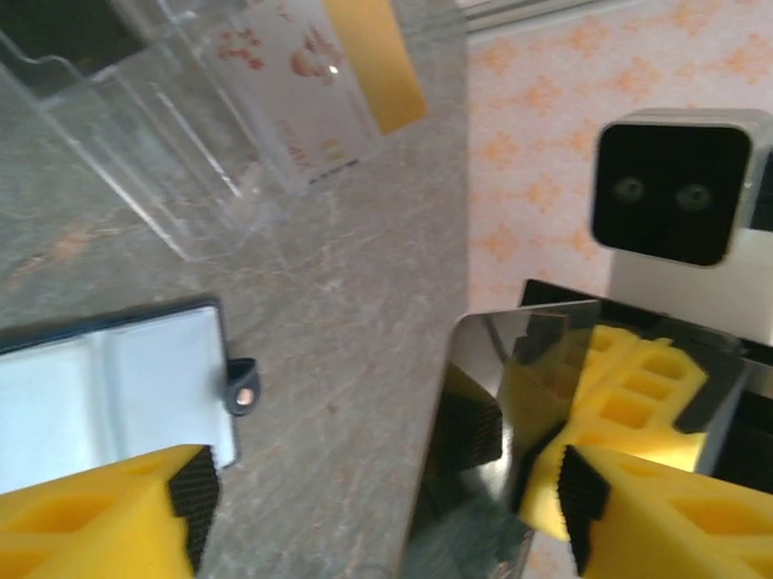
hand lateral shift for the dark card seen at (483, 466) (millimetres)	18 right
